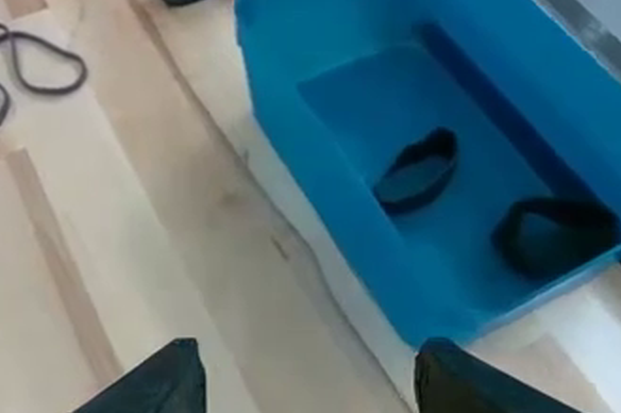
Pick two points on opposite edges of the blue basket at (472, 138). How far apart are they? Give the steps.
Actual size ~ 14.7 cm
Edges: (293, 219), (568, 32)
Apparent size = sqrt((568 - 293)**2 + (219 - 32)**2) = 333 px
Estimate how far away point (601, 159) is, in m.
0.27
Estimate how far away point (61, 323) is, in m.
0.27
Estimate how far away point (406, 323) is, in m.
0.25
